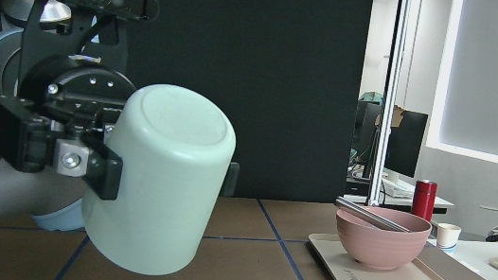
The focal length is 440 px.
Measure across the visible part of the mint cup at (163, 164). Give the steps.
Actual span ≈ 12.5 cm
Edges: (122, 268), (192, 91)
Span in pixels = √((192 - 122)² + (268 - 91)²) = 190 px
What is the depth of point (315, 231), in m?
1.117
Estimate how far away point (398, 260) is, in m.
0.850
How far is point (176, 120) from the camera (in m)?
0.265
